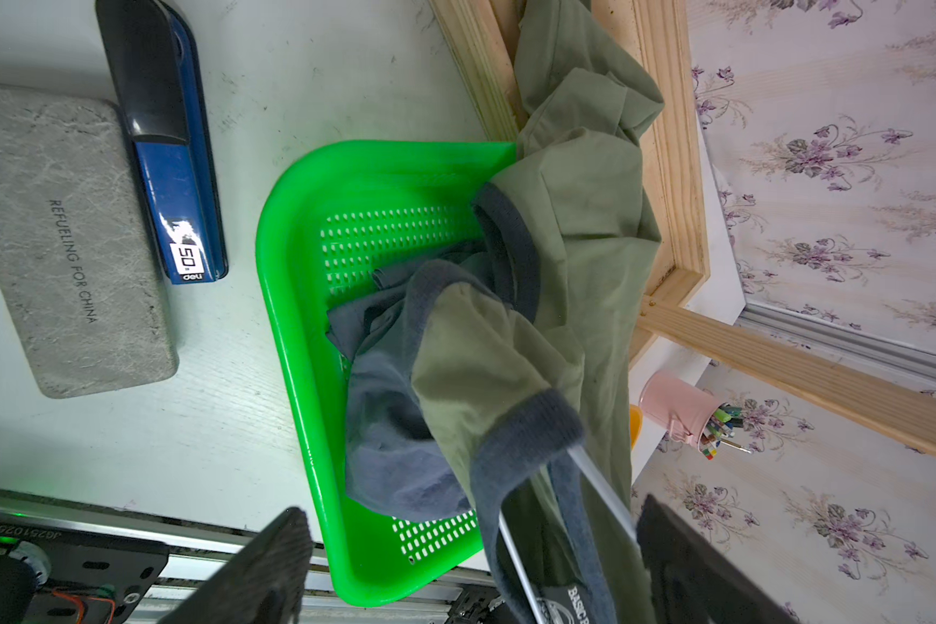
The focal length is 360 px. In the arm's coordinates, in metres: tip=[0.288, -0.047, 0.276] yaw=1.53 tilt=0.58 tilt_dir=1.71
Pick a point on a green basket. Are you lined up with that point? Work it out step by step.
Green basket: at (367, 203)
Where the gripper would land: (309, 285)
Gap right in the picture ≈ 0.056 m
Gap up in the picture ≈ 0.056 m
Picture right, in the arm's axes = (cos(yaw), sin(yaw)) = (cos(1.53), sin(1.53)) = (0.041, 0.999)
Picture up, in the arm's axes = (-sin(yaw), cos(yaw)) = (-0.999, 0.041)
Move = gap right × picture right + gap up × picture up = 0.056 × (0.041, 0.999) + 0.056 × (-0.999, 0.041) = (-0.054, 0.058) m
Target = tip + move = (0.288, -0.047) + (-0.054, 0.058) = (0.234, 0.011) m
Length of the move = √((-0.054)² + 0.058²) = 0.079 m
Lined up (within 0.02 m)? 0.079 ≥ 0.02, so no
